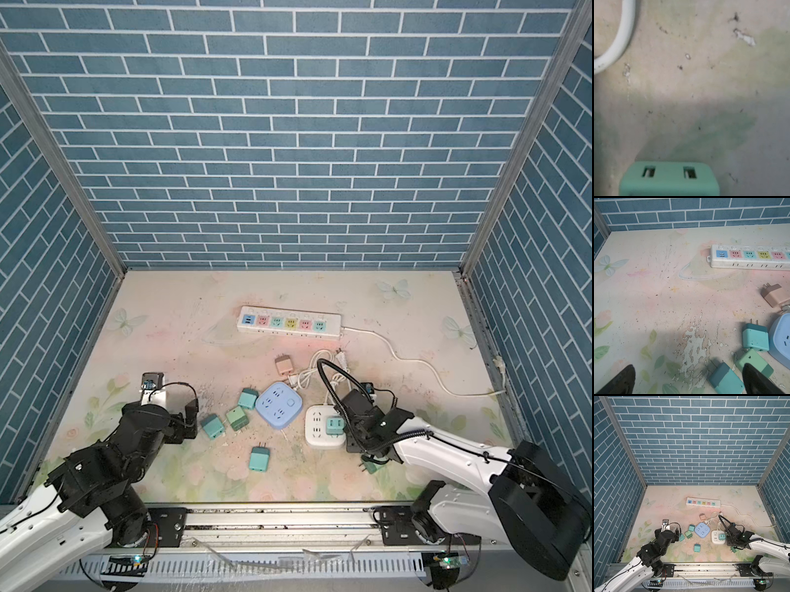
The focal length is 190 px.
Prompt: Distance of pixel (651, 53) from camera < 200 mm?
Response: Yep

Prompt: How far into the scene is pixel (667, 44), counting from the camera? Measure in millimeters. Roughly is fine. Use a full sentence.
Response: Pixel (667, 44) is at a depth of 91 mm.

Prompt: What's the z-distance of pixel (701, 3) from the camera? Measure in millimeters. Roughly is fine. Use a full sentence.
Response: The camera sees pixel (701, 3) at a depth of 92 mm.

Prompt: Can you tell how far pixel (620, 168) is from the camera? Measure in millimeters. Roughly is fine. Use a full sentence.
Response: By my estimate, pixel (620, 168) is 92 mm from the camera.

Prompt: Tell me if pixel (606, 84) is nearer to the camera than 40 mm.
Response: Nope

Prompt: Say how far pixel (651, 53) is from pixel (764, 160). Measure in millimeters. Roughly is fine. Use a full sentence.
Response: The distance from pixel (651, 53) to pixel (764, 160) is 76 mm.

Prompt: Depth of pixel (764, 160) from the viewer? Measure in millimeters. Roughly is fine. Use a full sentence.
Response: The distance from the camera to pixel (764, 160) is 101 mm.

Prompt: I need the actual distance from pixel (701, 3) to pixel (620, 168), not the on-screen one. Measure in millimeters. Roughly is fine. Use a full sentence.
Response: A straight line from pixel (701, 3) to pixel (620, 168) would be 87 mm long.

